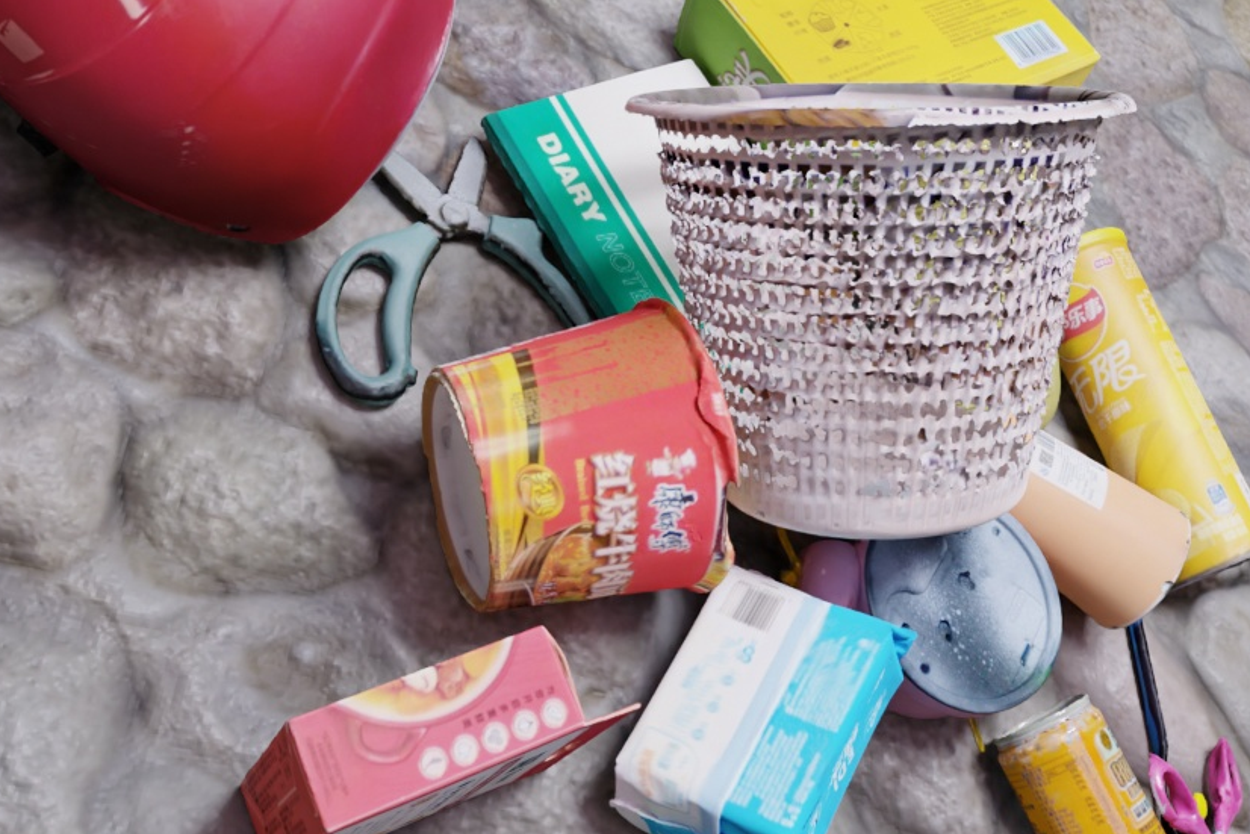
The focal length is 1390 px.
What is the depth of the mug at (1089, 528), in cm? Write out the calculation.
Edges: (1020, 497), (1171, 587)
Real size: about 9.6 cm
Size in the image = sqrt((1171 - 1020)^2 + (587 - 497)^2) = 176 px
Distance from the camera = focal length * real size / size in the image = 1390 * 9.6 / 176 = 75.8 cm
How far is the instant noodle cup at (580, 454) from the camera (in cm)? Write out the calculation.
Edges: (424, 450), (737, 450)
Real size: about 14.0 cm
Size in the image = 737 - 424 = 313 px
Distance from the camera = focal length * real size / size in the image = 1390 * 14.0 / 313 = 62.2 cm
